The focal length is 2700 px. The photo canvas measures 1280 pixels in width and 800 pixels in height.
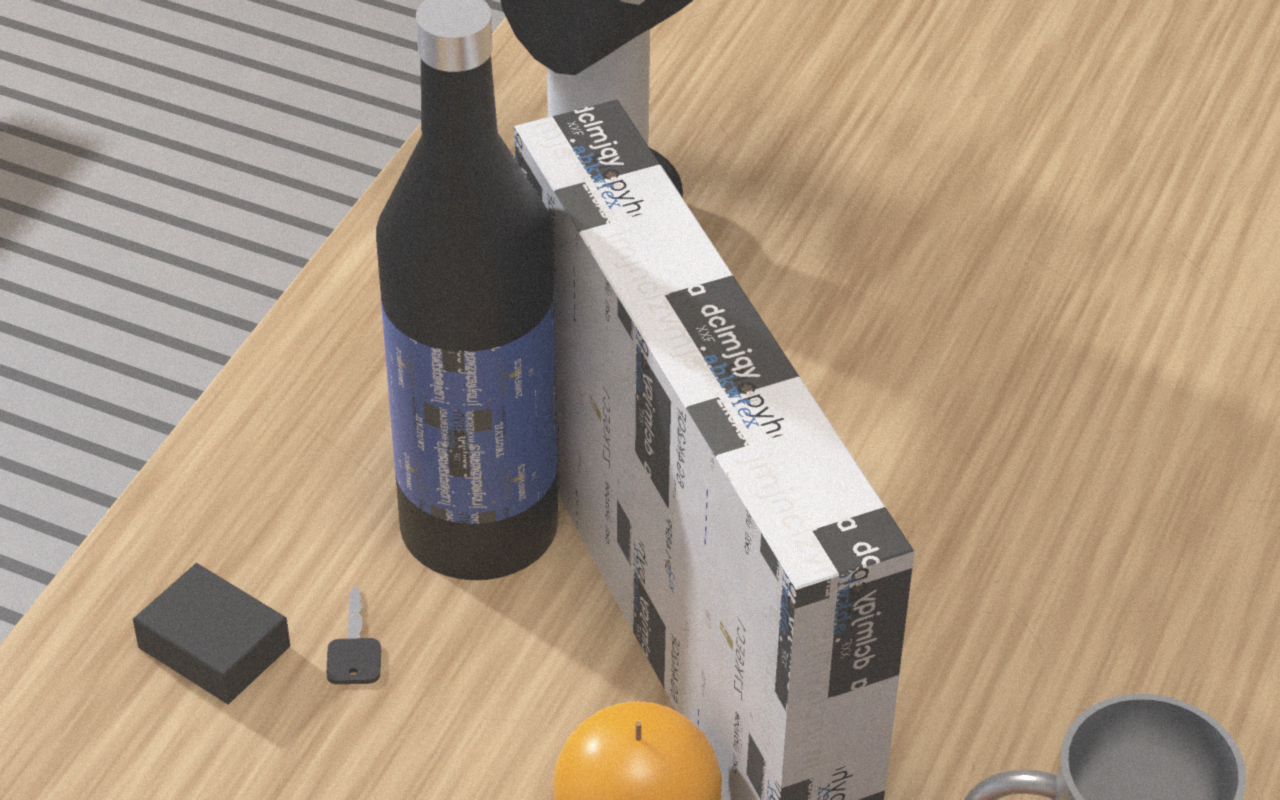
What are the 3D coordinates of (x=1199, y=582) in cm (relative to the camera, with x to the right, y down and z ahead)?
(26.3, 8.6, 126.5)

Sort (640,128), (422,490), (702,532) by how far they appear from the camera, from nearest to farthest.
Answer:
1. (702,532)
2. (422,490)
3. (640,128)

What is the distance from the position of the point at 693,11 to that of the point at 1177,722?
62.2 centimetres

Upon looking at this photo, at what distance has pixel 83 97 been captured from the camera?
2.836 meters

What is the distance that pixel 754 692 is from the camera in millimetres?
1089

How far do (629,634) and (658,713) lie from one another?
11.3 cm

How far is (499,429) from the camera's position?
119.3 cm

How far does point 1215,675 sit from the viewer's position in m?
1.226

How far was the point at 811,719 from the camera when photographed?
1.066 metres

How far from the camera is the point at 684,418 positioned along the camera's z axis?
1.075 metres

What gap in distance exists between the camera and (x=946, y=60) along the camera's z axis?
60.62 inches

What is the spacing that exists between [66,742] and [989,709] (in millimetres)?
412

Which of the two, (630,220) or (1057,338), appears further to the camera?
(1057,338)

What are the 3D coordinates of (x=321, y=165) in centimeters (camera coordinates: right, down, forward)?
(-32.6, -24.0, 276.3)

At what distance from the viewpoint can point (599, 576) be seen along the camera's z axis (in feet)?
4.150

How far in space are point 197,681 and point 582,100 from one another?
0.347m

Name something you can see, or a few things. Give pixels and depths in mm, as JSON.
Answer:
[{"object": "block", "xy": [212, 633], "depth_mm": 1210}, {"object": "box", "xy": [714, 481], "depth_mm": 1061}]

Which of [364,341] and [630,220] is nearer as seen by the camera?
[630,220]
